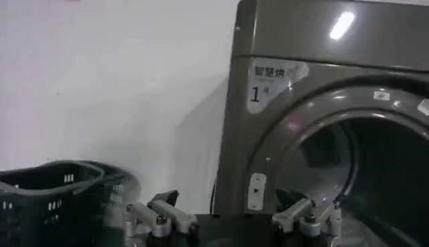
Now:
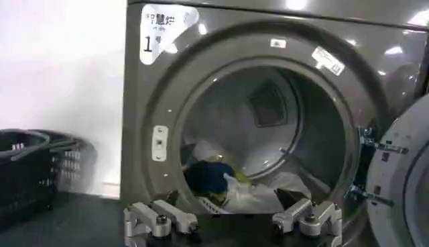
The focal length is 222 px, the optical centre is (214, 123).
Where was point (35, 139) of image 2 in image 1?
[85, 171]
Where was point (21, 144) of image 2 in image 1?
[71, 176]
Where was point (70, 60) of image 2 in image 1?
[124, 95]
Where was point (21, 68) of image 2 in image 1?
[79, 102]
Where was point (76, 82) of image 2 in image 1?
[128, 116]
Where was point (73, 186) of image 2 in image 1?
[114, 220]
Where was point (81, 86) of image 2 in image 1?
[132, 121]
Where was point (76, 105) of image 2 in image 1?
[125, 138]
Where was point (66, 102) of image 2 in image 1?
[117, 135]
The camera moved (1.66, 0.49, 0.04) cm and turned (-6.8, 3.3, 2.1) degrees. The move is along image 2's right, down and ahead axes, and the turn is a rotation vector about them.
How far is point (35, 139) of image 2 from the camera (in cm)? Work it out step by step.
In image 1: (85, 171)
Lens distortion: small
Without the rotation = (85, 171) rotated by (6.8, -3.3, -2.1) degrees = (72, 150)
Shift in x = 72 − 35 = 37 px
Pixels from centre = 72 − 214 = -142 px
Depth = (focal length × move right − pixels from centre × move ahead) ÷ shift = (222 × 1.66 − (-142) × 0.04) ÷ 37 = (368.52 − (-5.68)) ÷ 37 = 374.2 ÷ 37 = 10.1 cm
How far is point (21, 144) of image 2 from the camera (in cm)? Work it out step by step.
In image 1: (71, 176)
Lens distortion: small
Without the rotation = (71, 176) rotated by (6.8, -3.3, -2.1) degrees = (57, 156)
Shift in x = 57 − 21 = 36 px
Pixels from centre = 57 − 214 = -157 px
Depth = (focal length × move right − pixels from centre × move ahead) ÷ shift = (222 × 1.66 − (-157) × 0.04) ÷ 36 = (368.52 − (-6.28)) ÷ 36 = 374.8 ÷ 36 = 10.4 cm
